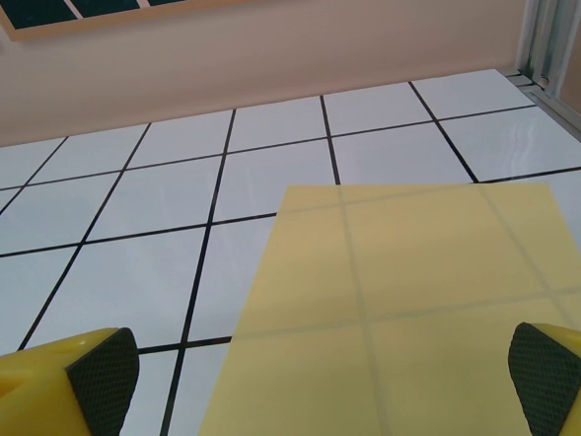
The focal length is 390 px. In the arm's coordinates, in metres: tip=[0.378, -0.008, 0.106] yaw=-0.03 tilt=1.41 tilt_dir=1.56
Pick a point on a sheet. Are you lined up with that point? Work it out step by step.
Sheet: pixel (395, 289)
Spot straight below the gripper: below the picture
Offset right in the picture ~ 0.031 m
Offset up in the picture ~ 0.097 m
Picture right, in the arm's axes = (cos(yaw), sin(yaw)) = (cos(-0.03), sin(-0.03)) = (1.000, -0.030)
Picture up, in the arm's axes = (-sin(yaw), cos(yaw)) = (0.030, 1.000)
Move = offset right * picture right + offset up * picture up = 0.031 * (1.000, -0.030) + 0.097 * (0.030, 1.000) = (0.034, 0.096) m
New position = tip + move = (0.378, -0.008) + (0.034, 0.096) = (0.412, 0.088) m
Length of the move = sqrt(0.034**2 + 0.096**2) = 0.102 m
Lined up (within 0.02 m)? 0.102 >= 0.02, so no
